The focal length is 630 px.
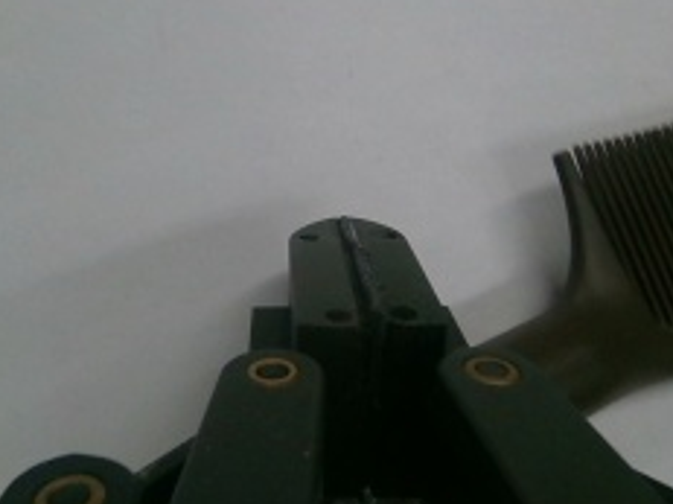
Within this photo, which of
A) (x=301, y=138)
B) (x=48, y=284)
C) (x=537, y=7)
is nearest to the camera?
(x=48, y=284)

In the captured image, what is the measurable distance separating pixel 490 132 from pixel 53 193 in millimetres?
89

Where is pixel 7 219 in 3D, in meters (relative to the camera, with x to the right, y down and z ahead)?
(-0.055, -0.005, 0.100)

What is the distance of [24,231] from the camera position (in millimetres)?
101

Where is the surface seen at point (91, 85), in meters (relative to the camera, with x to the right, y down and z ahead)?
(-0.045, -0.030, 0.112)

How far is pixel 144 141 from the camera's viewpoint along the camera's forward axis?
112 millimetres

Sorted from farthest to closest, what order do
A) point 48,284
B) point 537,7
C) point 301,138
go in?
1. point 537,7
2. point 301,138
3. point 48,284

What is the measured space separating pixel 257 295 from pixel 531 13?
0.308ft

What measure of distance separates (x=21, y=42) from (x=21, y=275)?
4.3 cm

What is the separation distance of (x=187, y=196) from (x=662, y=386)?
102 mm

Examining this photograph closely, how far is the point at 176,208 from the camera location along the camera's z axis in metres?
0.11

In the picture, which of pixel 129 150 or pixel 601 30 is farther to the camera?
pixel 601 30

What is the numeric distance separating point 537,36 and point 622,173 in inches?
1.50

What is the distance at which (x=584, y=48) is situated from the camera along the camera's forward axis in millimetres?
153

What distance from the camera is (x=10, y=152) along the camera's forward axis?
10.4 centimetres

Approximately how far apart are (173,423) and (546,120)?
10.0cm

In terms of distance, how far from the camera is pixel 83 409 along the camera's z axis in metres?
0.10

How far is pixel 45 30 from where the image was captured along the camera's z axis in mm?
111

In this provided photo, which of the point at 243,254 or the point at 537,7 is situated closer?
the point at 243,254

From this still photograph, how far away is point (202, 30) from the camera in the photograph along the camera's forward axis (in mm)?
122

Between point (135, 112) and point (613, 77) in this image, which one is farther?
point (613, 77)

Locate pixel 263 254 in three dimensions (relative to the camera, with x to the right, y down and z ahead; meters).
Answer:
(-0.013, 0.001, 0.114)

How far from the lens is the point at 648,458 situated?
12.9cm
